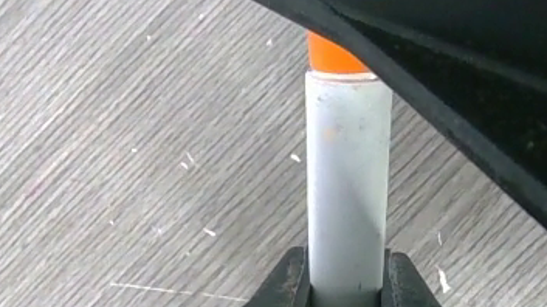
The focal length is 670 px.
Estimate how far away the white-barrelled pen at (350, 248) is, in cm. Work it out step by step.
Actual span ~ 1.3 cm
Edge pixels: (307, 248), (385, 248)
Span in the image = 385 - 307 = 78 px
Distance = focal length * actual span / span in the image = 670 * 1.3 / 78 = 11.2 cm
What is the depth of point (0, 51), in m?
0.214
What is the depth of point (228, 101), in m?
0.206
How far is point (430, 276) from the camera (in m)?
0.198
